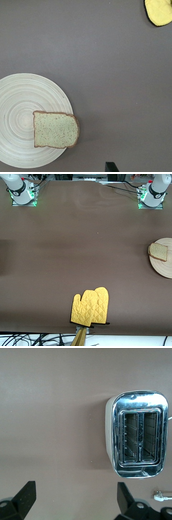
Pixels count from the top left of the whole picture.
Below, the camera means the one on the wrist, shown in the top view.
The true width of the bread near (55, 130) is 14 centimeters.
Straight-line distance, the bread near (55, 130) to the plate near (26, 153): 13 centimeters.
